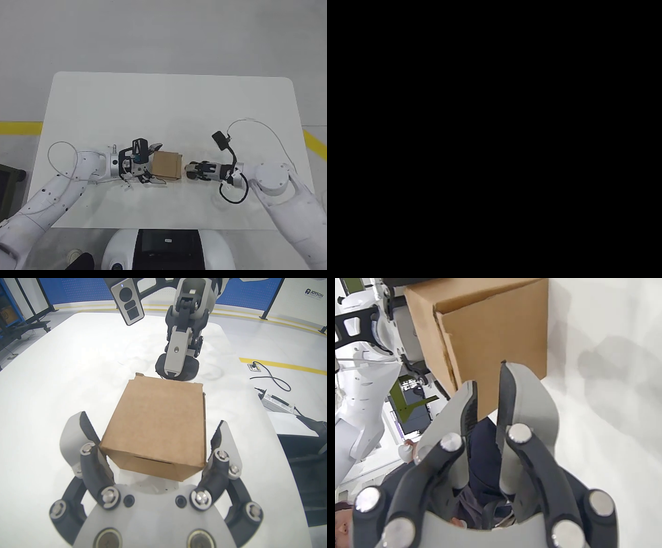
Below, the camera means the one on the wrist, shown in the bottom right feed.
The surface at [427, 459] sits 8.3 centimeters from the camera.
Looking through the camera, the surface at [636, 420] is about 12.9 centimeters away.
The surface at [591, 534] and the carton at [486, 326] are 11.4 centimeters apart.
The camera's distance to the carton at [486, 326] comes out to 13.2 centimeters.
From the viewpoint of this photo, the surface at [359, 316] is 23.5 centimeters away.
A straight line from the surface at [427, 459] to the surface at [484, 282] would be 11.6 centimeters long.
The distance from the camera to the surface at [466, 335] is 12.9 centimeters.
